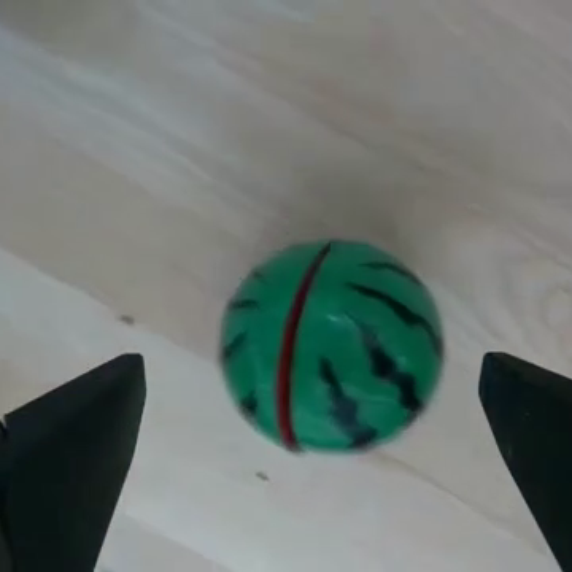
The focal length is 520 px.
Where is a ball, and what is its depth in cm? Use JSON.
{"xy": [332, 340], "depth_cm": 12.1}
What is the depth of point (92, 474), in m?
0.083
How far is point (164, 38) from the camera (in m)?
0.150
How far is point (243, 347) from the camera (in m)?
0.131
